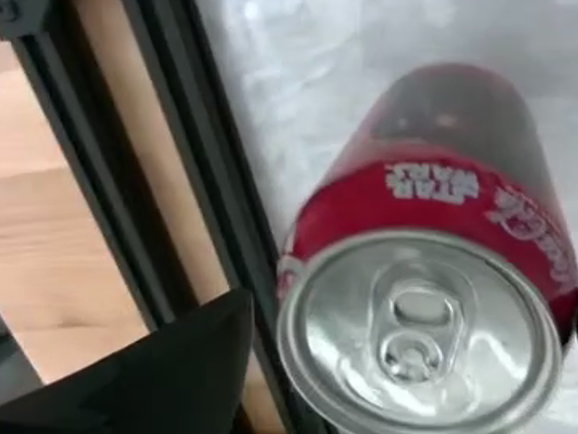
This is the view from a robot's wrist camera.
- fingertips to the red can near x=423, y=327: 1.5 centimeters
